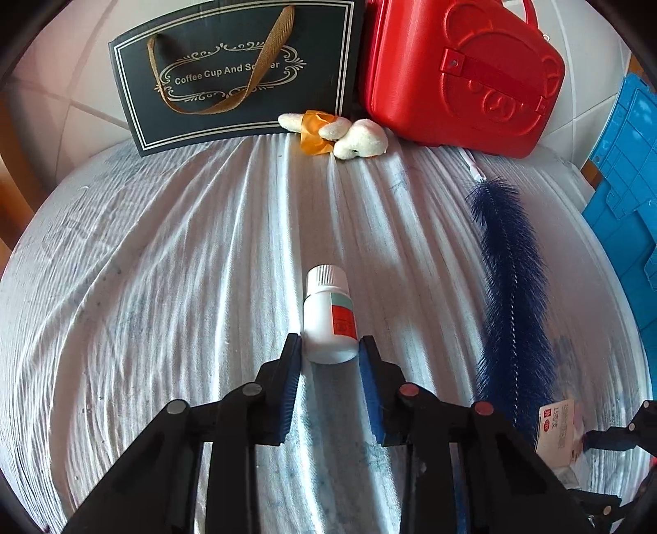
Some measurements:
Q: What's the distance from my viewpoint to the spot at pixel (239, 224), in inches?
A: Approximately 7.1 inches
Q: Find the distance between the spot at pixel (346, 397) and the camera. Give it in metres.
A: Approximately 0.125 metres
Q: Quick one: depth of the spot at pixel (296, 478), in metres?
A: Approximately 0.099 metres
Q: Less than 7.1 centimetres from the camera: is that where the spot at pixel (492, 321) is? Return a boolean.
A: False
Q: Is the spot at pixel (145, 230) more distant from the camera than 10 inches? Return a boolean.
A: False
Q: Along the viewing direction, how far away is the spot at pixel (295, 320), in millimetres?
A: Approximately 146 millimetres
